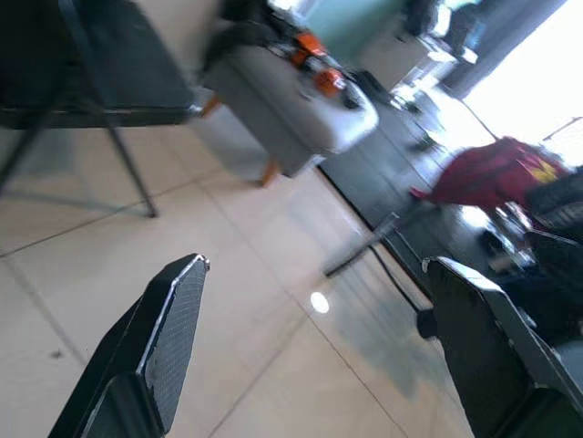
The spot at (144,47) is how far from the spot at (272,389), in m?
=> 0.901
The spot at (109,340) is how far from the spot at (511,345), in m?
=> 0.078
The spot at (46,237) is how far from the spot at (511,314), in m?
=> 1.009
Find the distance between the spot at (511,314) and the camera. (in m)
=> 0.078
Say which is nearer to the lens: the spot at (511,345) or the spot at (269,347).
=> spot at (511,345)
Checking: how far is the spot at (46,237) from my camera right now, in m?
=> 0.869
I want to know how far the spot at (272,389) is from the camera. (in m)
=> 0.997
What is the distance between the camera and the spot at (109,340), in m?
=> 0.073
